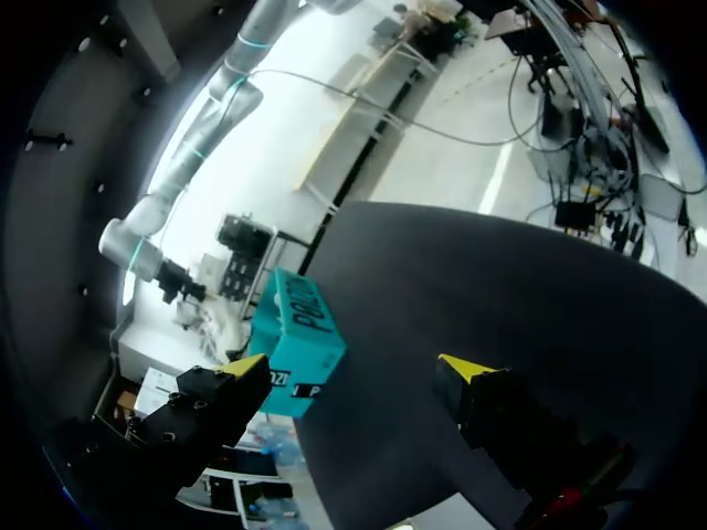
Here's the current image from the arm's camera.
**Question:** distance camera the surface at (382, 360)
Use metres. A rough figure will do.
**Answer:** ~0.42 m

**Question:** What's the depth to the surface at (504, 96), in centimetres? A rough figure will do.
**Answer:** ~126 cm

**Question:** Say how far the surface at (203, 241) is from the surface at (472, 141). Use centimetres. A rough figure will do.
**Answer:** ~323 cm

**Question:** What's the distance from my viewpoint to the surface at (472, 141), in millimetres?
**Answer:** ~1488 mm

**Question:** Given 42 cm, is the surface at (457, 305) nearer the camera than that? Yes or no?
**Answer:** Yes

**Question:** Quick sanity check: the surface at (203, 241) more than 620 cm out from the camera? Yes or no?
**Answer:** No

